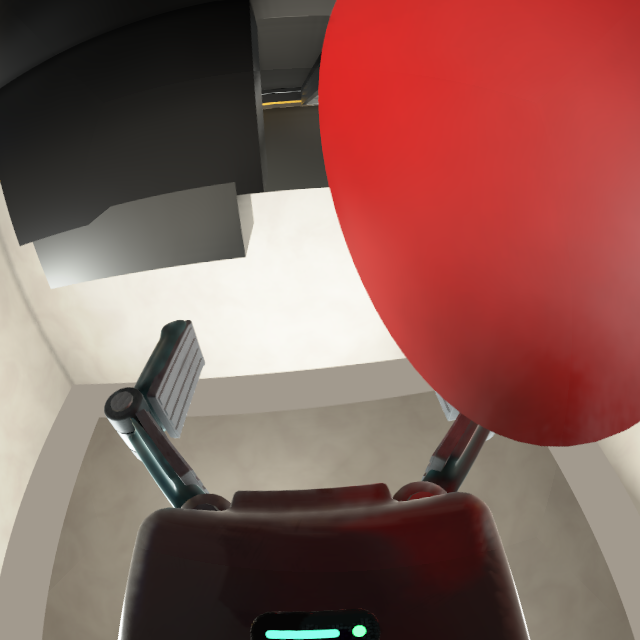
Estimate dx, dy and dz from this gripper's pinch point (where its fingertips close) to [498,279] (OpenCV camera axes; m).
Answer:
(0.031, -0.012, -0.095)

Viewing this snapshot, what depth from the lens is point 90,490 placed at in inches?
77.87

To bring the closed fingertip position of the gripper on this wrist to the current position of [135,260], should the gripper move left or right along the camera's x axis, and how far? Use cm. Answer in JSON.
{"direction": "left", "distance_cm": 7.0}

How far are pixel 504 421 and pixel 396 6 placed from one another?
0.072 meters

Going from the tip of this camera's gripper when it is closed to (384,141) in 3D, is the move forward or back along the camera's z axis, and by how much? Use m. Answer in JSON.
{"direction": "back", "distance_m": 0.083}

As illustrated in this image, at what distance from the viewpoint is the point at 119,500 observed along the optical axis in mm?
1953

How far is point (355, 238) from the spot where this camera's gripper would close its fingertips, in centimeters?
6.0

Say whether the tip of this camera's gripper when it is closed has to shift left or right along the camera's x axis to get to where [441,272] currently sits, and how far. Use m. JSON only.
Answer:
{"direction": "right", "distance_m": 0.027}

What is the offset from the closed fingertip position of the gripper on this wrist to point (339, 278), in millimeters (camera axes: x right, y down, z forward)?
(124, -259, 1803)

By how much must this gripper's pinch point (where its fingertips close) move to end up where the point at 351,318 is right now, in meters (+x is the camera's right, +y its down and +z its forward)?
(0.214, -0.016, 1.987)

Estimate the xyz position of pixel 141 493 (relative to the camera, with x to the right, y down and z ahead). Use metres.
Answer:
(-1.431, 1.391, 2.035)

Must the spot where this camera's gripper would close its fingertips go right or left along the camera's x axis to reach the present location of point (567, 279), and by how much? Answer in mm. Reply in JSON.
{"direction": "right", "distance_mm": 34}

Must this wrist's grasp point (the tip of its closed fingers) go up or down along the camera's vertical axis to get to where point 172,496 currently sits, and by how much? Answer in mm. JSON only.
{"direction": "down", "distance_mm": 41}

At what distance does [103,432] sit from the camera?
249.8 cm

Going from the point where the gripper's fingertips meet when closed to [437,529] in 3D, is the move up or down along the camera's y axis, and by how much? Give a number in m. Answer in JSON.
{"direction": "down", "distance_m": 0.030}

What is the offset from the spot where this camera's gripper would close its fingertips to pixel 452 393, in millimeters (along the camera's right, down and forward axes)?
(34, 10, -72)

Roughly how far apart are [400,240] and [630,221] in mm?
47

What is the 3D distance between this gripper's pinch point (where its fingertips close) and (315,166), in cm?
86.4

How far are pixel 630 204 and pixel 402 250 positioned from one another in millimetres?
48

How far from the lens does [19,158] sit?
79mm
